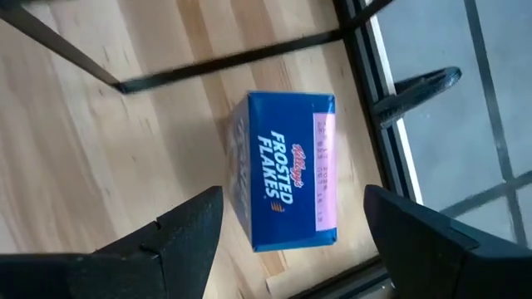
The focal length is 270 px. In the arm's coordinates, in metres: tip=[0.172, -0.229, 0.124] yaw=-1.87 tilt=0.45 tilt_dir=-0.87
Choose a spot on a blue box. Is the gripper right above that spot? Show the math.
Blue box: at (281, 121)
Spot straight below the gripper: (287, 192)
Error right in the image ≈ -0.003 m
Error up in the image ≈ 0.030 m
Image right, in the arm's axes = (cos(yaw), sin(yaw)) = (cos(-1.87), sin(-1.87)) = (-0.295, -0.956)
Image up, in the arm's axes = (-sin(yaw), cos(yaw)) = (0.956, -0.295)
Move = error right * image right + error up * image up = -0.003 * (-0.295, -0.956) + 0.030 * (0.956, -0.295) = (0.030, -0.006) m
Target = tip + move = (0.172, -0.229) + (0.030, -0.006) = (0.202, -0.235) m
Length of the move = sqrt(0.030^2 + (-0.006)^2) = 0.031 m
Lined up (within 0.02 m)? 0.031 >= 0.02, so no
